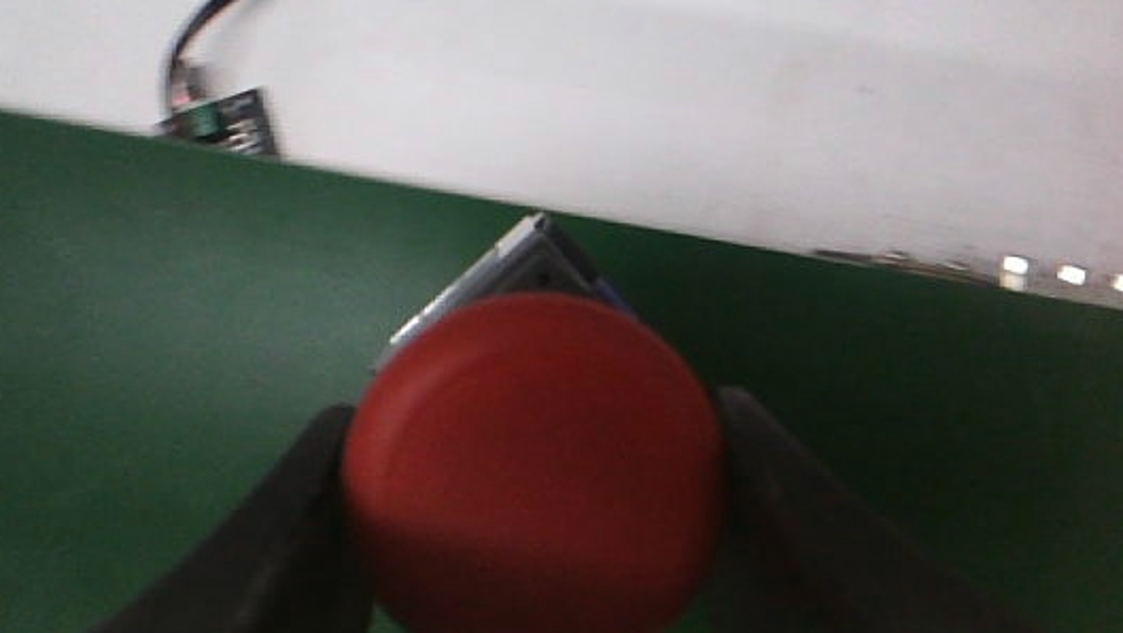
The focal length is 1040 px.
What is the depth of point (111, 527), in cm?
26.7
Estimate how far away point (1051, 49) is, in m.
0.335
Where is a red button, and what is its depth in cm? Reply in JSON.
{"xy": [536, 445], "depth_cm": 9.5}
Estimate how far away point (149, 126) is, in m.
0.341
